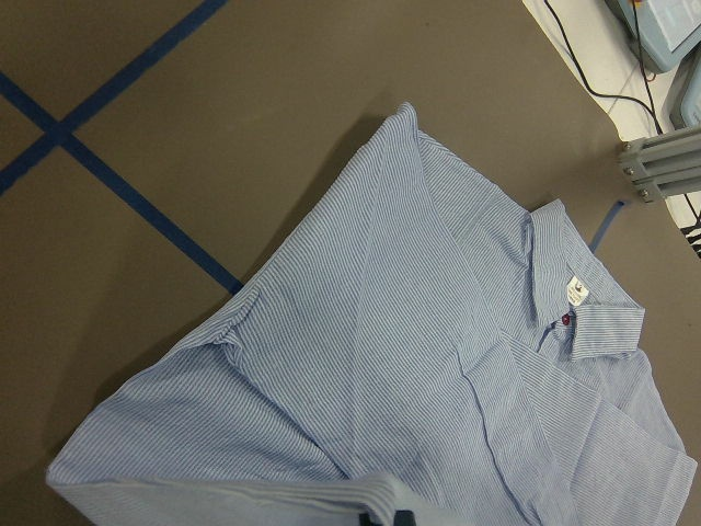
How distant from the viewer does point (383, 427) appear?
0.387 metres

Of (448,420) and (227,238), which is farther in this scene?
(448,420)

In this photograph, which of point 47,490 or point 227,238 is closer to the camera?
point 47,490

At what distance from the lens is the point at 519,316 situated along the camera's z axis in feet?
1.543

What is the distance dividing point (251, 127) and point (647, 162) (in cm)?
41.8

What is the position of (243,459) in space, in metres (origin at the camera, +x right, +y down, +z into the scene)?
(-0.072, 0.129, 0.340)

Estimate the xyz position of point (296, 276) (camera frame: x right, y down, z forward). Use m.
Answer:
(-0.039, 0.008, 0.362)

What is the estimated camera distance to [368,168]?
15.27 inches

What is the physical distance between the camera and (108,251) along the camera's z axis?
12.33 inches

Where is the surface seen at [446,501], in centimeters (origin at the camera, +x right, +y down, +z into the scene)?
(7.6, 18.7, 40.4)

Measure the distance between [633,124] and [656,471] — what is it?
0.488m

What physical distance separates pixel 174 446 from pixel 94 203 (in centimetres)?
15.9

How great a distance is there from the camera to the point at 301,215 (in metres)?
0.379

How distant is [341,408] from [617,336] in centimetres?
31.4

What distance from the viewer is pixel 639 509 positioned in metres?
0.527

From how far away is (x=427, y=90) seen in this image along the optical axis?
441mm

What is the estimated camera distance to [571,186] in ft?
1.706

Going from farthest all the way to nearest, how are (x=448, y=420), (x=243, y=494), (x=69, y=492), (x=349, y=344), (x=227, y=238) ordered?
1. (x=448, y=420)
2. (x=349, y=344)
3. (x=227, y=238)
4. (x=69, y=492)
5. (x=243, y=494)

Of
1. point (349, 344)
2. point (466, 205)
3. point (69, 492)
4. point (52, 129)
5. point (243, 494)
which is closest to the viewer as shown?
point (243, 494)

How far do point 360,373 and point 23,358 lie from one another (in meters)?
0.217

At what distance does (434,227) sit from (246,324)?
7.19 inches

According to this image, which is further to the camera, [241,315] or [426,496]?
[426,496]

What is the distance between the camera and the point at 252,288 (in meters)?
0.347
